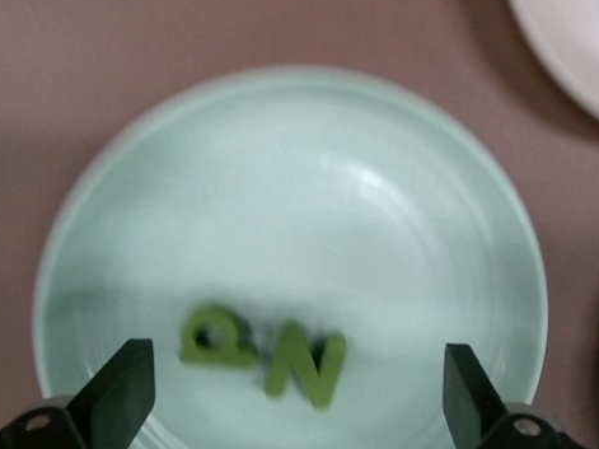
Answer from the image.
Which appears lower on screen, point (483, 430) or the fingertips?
point (483, 430)

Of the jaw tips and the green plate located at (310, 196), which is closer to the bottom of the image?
the jaw tips

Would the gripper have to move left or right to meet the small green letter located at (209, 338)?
left

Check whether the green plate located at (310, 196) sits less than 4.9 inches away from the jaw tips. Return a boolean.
true

